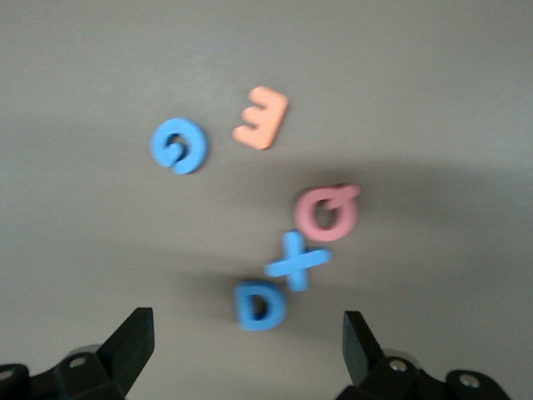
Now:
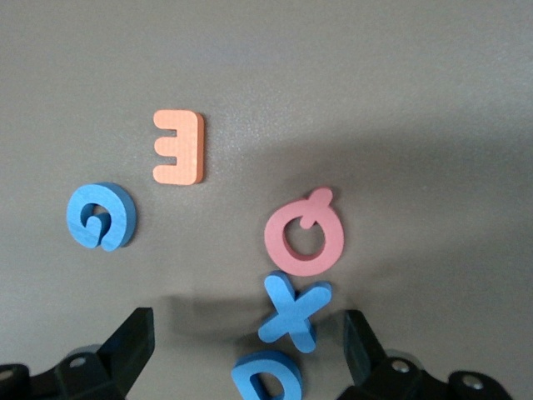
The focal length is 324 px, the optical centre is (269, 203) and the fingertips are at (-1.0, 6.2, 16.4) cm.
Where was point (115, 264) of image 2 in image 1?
[175, 185]
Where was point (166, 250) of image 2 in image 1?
[220, 188]
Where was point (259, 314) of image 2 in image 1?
[270, 255]
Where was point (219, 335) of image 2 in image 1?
[236, 261]
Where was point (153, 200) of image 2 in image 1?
[225, 148]
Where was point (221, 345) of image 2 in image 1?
[234, 268]
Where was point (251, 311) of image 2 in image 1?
[265, 251]
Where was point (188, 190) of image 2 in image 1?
[254, 151]
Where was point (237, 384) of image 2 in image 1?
[236, 297]
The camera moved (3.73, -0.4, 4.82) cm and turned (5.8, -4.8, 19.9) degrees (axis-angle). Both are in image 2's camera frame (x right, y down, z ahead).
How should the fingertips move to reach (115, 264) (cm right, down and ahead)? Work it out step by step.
Match in image 1: (175, 185)
Lens distortion: small
With the camera's turn undone = (175, 185) rotated by (-5.8, 4.8, -19.9) degrees = (208, 245)
Disparity in x = 208 - 115 = 93 px
Pixels from centre = 208 - 269 = -61 px
Depth = (focal length · move right - pixels from centre · move ahead) / disparity = (324 · 3.73 - (-61) · 4.82) / 93 = (1208.52 - (-294.02)) / 93 = 1502.54 / 93 = 16.2 cm
Right of the camera = (x - centre x) · depth / focal length = (115 - 269) · 16.2 / 324 = -7.7 cm
Down from the camera = (y - centre y) · depth / focal length = (264 - 203) · 16.2 / 324 = 3.0 cm
Offset = (right, down, depth) - fingertips = (-7.7, 3.0, 16.2) - (-1.0, 6.2, 16.4) = (-6.7, -3.2, -0.2) cm
If I closed now, would that point be between the fingertips? no
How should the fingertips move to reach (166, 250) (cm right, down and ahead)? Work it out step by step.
Match in image 1: (220, 188)
Lens distortion: small
With the camera's turn undone = (220, 188) rotated by (-5.8, 4.8, -19.9) degrees = (250, 233)
Disparity in x = 250 - 166 = 84 px
Pixels from centre = 250 - 269 = -19 px
Depth = (focal length · move right - pixels from centre · move ahead) / disparity = (324 · 3.73 - (-19) · 4.82) / 84 = (1208.52 - (-91.58)) / 84 = 1300.1 / 84 = 15.5 cm
Right of the camera = (x - centre x) · depth / focal length = (166 - 269) · 15.5 / 324 = -4.9 cm
Down from the camera = (y - centre y) · depth / focal length = (250 - 203) · 15.5 / 324 = 2.2 cm
Offset = (right, down, depth) - fingertips = (-4.9, 2.2, 15.5) - (-1.0, 6.2, 16.4) = (-3.9, -4.0, -0.9) cm
If I closed now, would that point be between the fingertips? no
